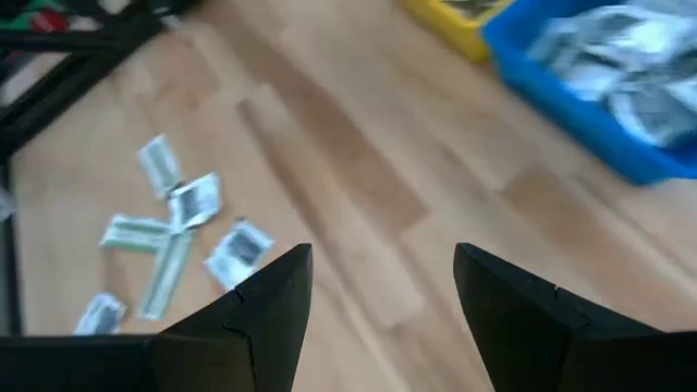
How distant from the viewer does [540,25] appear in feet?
0.846

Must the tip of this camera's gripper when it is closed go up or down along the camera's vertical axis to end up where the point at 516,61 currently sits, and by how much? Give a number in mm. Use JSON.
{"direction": "up", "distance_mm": 105}

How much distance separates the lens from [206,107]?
396 millimetres

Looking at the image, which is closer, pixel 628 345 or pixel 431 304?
pixel 628 345

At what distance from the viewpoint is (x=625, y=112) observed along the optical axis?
0.207m

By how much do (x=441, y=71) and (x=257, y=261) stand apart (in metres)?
0.230

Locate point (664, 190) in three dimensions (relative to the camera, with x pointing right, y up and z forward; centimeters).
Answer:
(19.5, 0.4, 21.9)

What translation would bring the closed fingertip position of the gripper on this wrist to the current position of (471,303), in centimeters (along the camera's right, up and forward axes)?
(2.0, -1.0, -1.7)

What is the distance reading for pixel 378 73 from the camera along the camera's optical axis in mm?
330

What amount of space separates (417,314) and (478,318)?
164mm

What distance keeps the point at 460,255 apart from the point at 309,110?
10.73 inches

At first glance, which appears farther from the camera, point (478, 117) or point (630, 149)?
point (478, 117)

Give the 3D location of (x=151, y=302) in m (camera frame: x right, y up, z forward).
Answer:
(-0.189, -0.098, 0.324)

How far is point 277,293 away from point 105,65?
56.5cm

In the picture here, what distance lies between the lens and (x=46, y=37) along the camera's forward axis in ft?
1.407

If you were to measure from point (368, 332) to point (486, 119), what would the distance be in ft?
0.609

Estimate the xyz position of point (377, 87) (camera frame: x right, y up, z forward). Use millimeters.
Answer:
(20, 100, 324)

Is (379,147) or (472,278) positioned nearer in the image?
(472,278)

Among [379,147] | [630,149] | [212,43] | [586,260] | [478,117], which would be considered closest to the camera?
[630,149]

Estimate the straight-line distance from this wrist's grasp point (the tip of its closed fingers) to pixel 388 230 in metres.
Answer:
0.165

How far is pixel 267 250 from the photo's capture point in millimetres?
302

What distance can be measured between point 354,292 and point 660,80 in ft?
0.781

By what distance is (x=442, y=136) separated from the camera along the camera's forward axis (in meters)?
0.285

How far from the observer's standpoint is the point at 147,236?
35.5cm

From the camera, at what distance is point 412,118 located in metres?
0.301

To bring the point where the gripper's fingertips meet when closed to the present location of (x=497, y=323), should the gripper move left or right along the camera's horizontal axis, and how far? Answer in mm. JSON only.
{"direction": "right", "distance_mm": 22}

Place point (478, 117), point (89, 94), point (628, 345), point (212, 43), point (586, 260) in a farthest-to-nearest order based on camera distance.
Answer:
point (89, 94), point (212, 43), point (478, 117), point (586, 260), point (628, 345)
